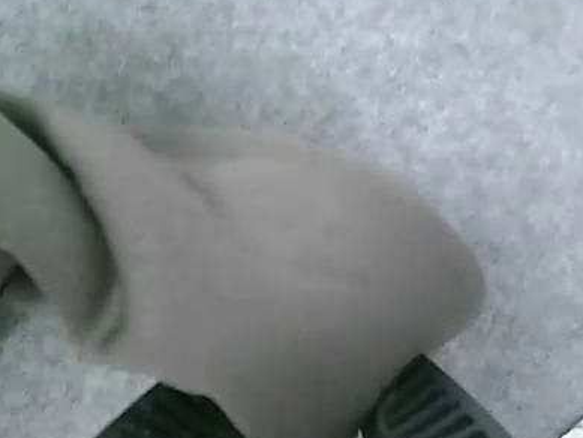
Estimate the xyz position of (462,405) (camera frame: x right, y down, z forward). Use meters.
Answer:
(0.026, 0.028, 0.102)

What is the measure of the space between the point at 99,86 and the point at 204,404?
0.275 metres

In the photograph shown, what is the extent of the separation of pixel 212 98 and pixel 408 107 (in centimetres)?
11.4

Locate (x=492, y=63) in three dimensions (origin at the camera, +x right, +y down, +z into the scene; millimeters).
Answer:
(124, -96, 414)

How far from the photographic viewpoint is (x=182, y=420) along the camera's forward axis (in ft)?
0.335

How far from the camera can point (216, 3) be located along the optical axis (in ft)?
1.232

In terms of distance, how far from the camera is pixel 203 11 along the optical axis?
0.373 meters

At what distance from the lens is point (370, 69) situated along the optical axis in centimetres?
39.1

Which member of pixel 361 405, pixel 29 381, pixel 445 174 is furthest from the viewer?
pixel 445 174

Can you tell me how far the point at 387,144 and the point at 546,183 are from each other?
105 millimetres

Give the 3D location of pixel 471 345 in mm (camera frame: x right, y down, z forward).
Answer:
(99, 70, 371)

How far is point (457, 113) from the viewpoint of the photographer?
0.400 metres

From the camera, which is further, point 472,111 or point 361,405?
point 472,111

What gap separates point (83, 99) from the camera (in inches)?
13.70

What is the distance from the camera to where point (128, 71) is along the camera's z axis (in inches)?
14.04

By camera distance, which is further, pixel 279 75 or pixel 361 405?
pixel 279 75

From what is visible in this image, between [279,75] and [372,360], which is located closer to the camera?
[372,360]

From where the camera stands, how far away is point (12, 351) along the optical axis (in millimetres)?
316

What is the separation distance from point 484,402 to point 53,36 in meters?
0.295

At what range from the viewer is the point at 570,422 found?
37.5cm

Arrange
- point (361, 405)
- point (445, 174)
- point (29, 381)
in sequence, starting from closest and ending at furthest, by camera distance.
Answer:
point (361, 405)
point (29, 381)
point (445, 174)

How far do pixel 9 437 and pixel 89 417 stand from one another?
3.3 centimetres

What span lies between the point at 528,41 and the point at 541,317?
175mm
